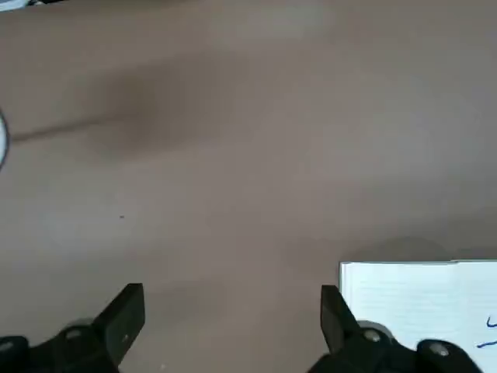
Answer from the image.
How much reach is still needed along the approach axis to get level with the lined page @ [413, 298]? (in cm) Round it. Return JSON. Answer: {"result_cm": 20}
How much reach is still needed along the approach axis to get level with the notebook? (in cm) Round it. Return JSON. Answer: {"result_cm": 20}
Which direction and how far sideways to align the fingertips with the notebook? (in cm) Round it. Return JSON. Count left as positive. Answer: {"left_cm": -23}
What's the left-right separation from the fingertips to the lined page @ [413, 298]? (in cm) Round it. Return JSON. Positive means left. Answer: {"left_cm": -20}
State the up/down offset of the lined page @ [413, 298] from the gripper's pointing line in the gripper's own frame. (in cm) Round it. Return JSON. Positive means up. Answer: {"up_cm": -11}
